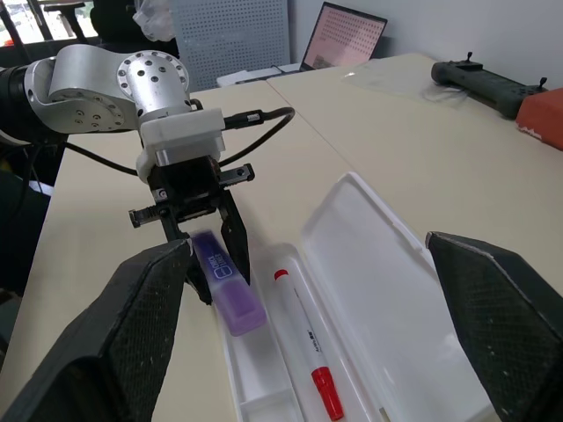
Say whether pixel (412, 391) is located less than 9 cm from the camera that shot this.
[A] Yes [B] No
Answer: B
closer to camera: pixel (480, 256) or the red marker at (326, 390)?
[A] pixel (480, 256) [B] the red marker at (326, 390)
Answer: A
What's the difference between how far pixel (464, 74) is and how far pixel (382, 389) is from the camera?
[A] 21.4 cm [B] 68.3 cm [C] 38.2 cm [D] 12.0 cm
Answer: C
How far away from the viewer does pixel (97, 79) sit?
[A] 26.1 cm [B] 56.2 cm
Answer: A
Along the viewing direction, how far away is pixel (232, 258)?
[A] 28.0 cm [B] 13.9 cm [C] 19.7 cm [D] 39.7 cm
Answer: A
